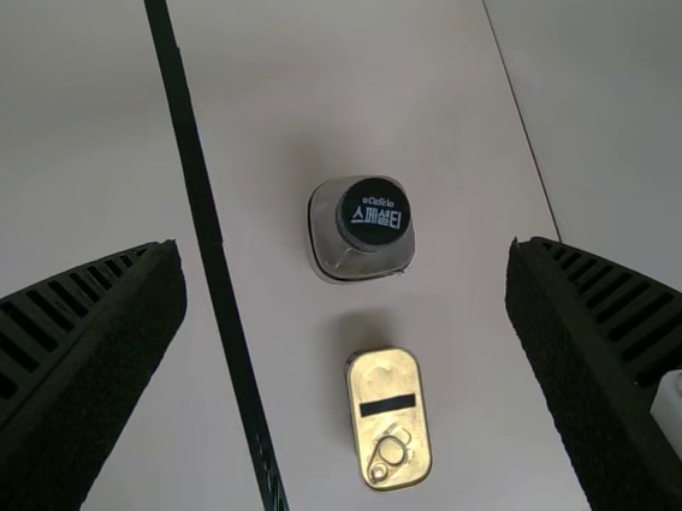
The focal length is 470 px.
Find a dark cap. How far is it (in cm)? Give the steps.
Position in the image: (374, 209)
Edges: (339, 230), (406, 196)
Apparent size = √((406 − 339)² + (230 − 196)²) = 75 px
True size ≈ 4.1 cm
Distance = focal length × true size ÷ apparent size = 470 × 4.1 ÷ 75 = 25.7 cm
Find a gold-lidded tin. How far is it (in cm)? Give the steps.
Position in the image: (383, 378)
Edges: (352, 425), (425, 414)
Apparent size = √((425 − 352)² + (425 − 414)²) = 74 px
True size ≈ 5.5 cm
Distance = focal length × true size ÷ apparent size = 470 × 5.5 ÷ 74 = 34.9 cm
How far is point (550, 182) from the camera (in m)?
0.46
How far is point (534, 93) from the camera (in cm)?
45.0
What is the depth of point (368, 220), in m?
0.25
